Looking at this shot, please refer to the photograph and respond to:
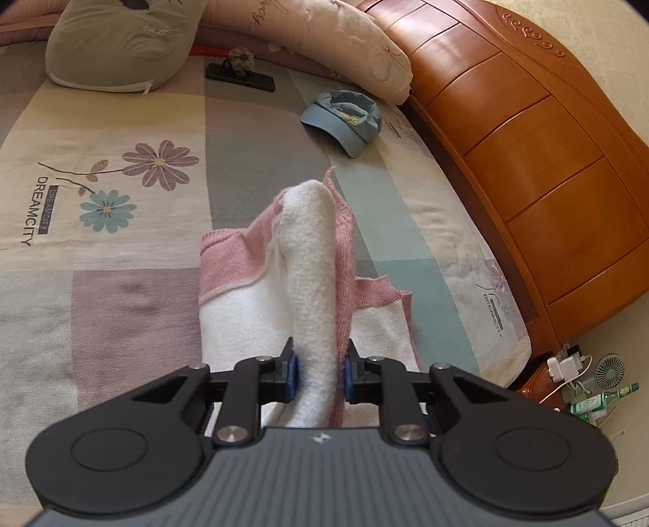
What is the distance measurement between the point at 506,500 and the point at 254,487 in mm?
46

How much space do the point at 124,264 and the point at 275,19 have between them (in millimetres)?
671

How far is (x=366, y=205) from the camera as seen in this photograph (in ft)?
1.789

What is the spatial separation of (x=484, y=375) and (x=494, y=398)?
51.5cm

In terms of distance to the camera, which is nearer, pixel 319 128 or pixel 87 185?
pixel 87 185

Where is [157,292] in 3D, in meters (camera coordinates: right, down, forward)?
(-0.172, 0.019, 0.284)

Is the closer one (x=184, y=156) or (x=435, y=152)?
(x=184, y=156)

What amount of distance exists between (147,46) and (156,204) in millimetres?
320

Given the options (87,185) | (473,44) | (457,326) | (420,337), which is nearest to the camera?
(87,185)

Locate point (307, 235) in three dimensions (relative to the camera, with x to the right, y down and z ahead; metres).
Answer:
(-0.006, -0.016, 0.127)

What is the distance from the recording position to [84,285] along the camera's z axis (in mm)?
240

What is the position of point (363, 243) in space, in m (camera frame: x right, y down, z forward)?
(0.068, -0.051, 0.487)

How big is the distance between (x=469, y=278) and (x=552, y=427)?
625 mm

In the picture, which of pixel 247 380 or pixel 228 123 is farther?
pixel 228 123

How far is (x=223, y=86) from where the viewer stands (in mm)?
514

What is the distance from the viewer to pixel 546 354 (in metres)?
0.642

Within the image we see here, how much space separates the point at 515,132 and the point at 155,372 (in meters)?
1.013

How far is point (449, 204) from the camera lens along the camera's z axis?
75.0cm

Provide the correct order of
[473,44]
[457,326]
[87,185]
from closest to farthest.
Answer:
1. [87,185]
2. [457,326]
3. [473,44]

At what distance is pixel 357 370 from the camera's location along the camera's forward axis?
0.107m

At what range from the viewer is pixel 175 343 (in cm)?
26.9

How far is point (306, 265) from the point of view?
124 millimetres

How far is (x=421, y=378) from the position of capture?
3.84 inches
